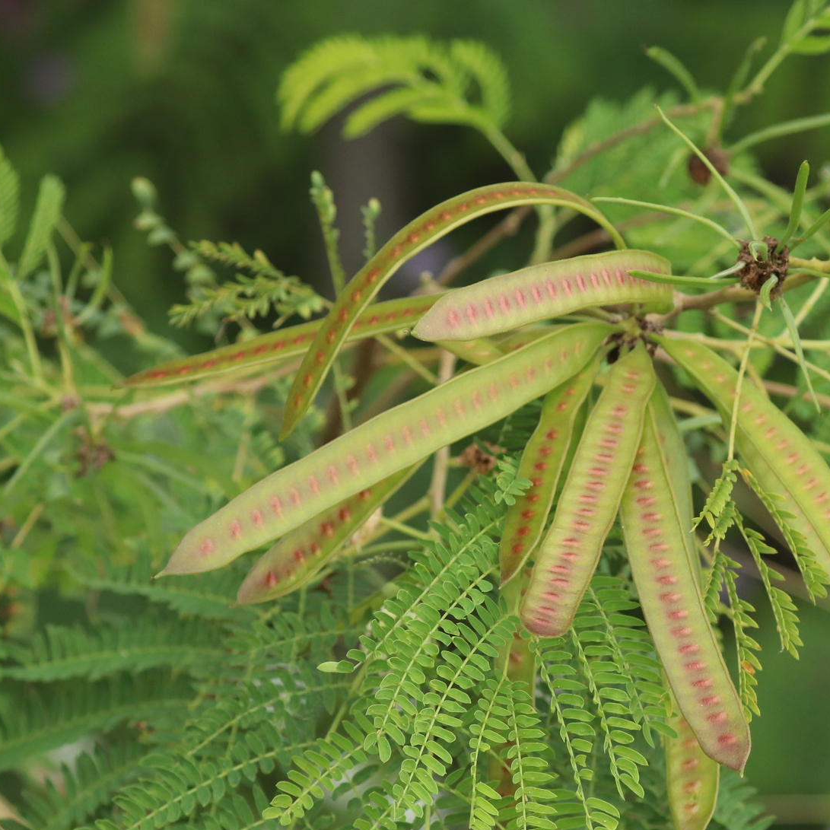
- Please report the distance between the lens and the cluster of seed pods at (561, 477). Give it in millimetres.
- 406mm
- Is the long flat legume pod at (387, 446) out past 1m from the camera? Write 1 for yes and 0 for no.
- 0
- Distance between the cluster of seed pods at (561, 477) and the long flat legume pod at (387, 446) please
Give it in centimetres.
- 4.6cm
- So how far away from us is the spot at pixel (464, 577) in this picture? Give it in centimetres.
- 39.9cm
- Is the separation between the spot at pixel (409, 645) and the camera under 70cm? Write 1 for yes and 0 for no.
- 1
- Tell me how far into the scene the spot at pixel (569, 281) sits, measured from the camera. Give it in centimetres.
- 39.2cm
